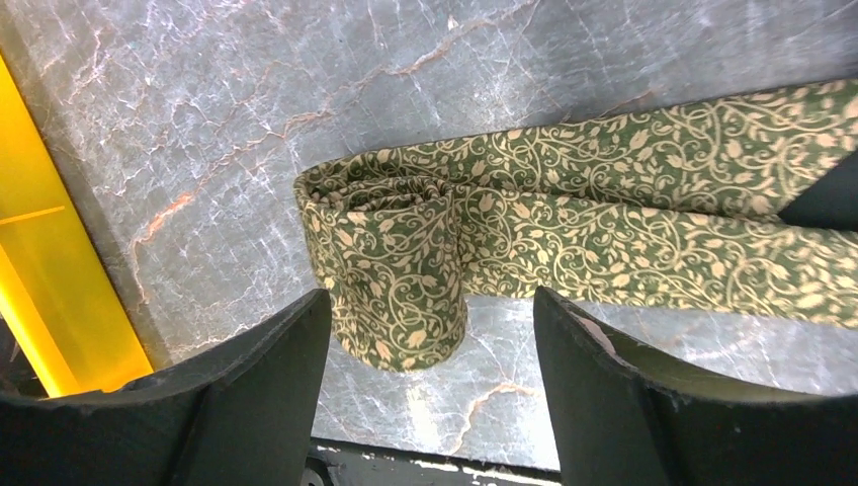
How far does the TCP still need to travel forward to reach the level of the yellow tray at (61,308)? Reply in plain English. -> Projected onto the approach axis, the distance from the fingertips to the yellow tray at (61,308) comes to 6.4 centimeters.
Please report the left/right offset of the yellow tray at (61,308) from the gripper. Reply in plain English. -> The lateral offset of the yellow tray at (61,308) from the gripper fingertips is 23.6 centimeters left.
